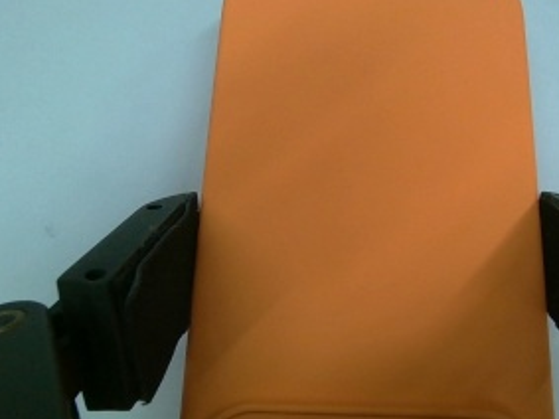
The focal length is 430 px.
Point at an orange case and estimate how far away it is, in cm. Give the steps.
Pixel: (370, 340)
Edges: (202, 217), (536, 217)
Apparent size = 536 - 202 = 334 px
True size ≈ 6.8 cm
Depth = focal length · true size / apparent size = 430 · 6.8 / 334 = 8.8 cm
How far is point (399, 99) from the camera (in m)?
0.092
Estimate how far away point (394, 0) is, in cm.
9.7
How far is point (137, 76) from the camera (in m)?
0.125
